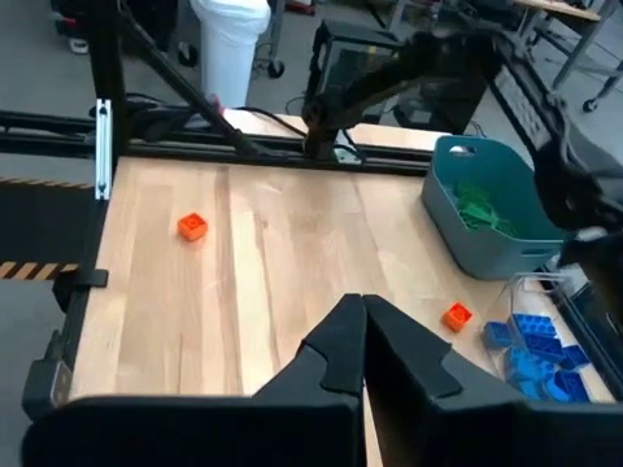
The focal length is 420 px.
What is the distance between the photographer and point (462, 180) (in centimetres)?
84.1

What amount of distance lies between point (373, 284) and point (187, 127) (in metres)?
0.45

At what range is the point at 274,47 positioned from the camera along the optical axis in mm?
2658

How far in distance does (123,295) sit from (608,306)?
0.54 m

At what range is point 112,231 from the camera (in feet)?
2.01

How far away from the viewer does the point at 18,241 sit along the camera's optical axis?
1.51 m

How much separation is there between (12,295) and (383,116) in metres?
2.13

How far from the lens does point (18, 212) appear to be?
1.60 meters

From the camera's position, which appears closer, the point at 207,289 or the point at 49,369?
the point at 49,369

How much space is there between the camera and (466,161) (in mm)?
825

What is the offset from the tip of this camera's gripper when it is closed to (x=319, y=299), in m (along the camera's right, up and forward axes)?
(-0.002, -0.075, 0.499)

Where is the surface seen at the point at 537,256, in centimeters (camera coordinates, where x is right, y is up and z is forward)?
(36.1, -3.6, 65.6)

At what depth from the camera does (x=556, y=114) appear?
39.0cm

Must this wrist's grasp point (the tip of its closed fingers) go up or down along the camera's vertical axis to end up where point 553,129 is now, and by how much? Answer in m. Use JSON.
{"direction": "up", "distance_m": 0.116}

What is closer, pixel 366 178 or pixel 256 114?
pixel 366 178

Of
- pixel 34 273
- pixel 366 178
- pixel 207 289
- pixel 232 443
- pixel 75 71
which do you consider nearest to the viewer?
pixel 232 443

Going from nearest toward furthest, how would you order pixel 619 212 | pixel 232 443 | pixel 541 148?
1. pixel 232 443
2. pixel 619 212
3. pixel 541 148

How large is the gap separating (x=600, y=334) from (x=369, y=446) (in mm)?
428

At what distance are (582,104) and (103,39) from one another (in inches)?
158.76

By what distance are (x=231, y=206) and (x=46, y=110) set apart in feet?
6.03

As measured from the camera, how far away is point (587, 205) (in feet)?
1.15

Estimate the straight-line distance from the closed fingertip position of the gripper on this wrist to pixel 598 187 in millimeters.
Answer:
334

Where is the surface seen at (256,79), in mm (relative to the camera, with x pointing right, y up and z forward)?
(-346, 969, 2670)

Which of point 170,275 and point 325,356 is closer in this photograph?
point 325,356

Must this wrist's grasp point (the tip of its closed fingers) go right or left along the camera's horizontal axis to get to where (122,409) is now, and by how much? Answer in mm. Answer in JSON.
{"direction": "left", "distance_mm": 30}

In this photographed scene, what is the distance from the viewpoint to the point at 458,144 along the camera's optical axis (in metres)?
0.80

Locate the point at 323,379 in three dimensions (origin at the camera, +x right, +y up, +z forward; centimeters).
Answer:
(0.2, -2.2, 6.2)
